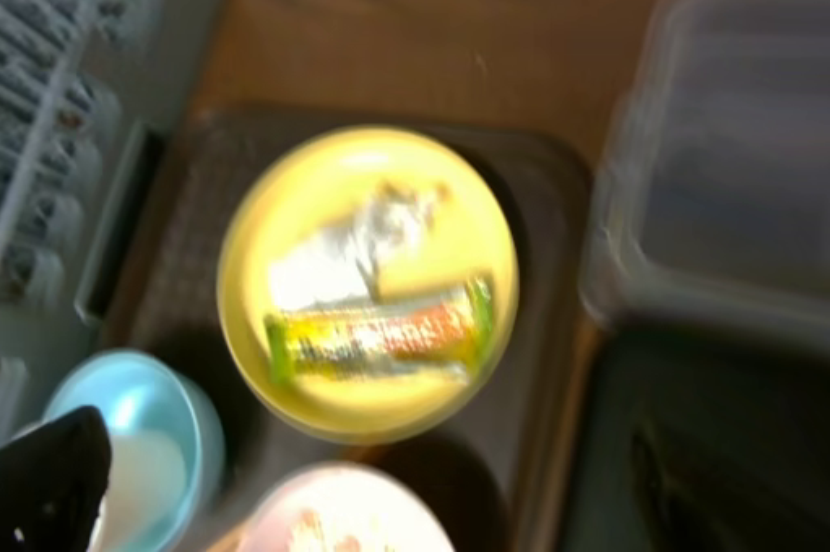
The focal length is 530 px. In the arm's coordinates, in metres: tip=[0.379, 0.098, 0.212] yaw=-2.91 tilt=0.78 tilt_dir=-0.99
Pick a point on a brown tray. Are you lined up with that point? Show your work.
Brown tray: at (471, 465)
Going straight down, the gripper lands at: (482, 429)
Gap right in the picture ≈ -0.008 m
Gap up in the picture ≈ -0.019 m
Picture right, in the arm's axes = (cos(yaw), sin(yaw)) = (cos(-2.91), sin(-2.91)) = (-0.973, -0.230)
Picture up, in the arm's axes = (-sin(yaw), cos(yaw)) = (0.230, -0.973)
Move = gap right × picture right + gap up × picture up = -0.008 × (-0.973, -0.230) + (-0.019) × (0.230, -0.973) = (0.003, 0.020) m
New position = tip + move = (0.379, 0.098) + (0.003, 0.020) = (0.382, 0.118) m
Length of the move = √(0.003² + 0.020²) = 0.02022 m
Lined up (within 0.02 m)? 0.02022 ≥ 0.02, so no
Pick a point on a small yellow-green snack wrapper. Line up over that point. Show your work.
Small yellow-green snack wrapper: at (424, 333)
Going straight down, the gripper lands at: (482, 429)
Gap right in the picture ≈ -0.029 m
Gap up in the picture ≈ 0.053 m
Picture right, in the arm's axes = (cos(yaw), sin(yaw)) = (cos(-2.91), sin(-2.91)) = (-0.973, -0.230)
Picture up, in the arm's axes = (-sin(yaw), cos(yaw)) = (0.230, -0.973)
Move = gap right × picture right + gap up × picture up = -0.029 × (-0.973, -0.230) + 0.053 × (0.230, -0.973) = (0.040, -0.045) m
New position = tip + move = (0.379, 0.098) + (0.040, -0.045) = (0.419, 0.053) m
Length of the move = √(0.040² + (-0.045)²) = 0.060 m
Lined up to begin with (within 0.02 m)? 0.060 ≥ 0.02, so no
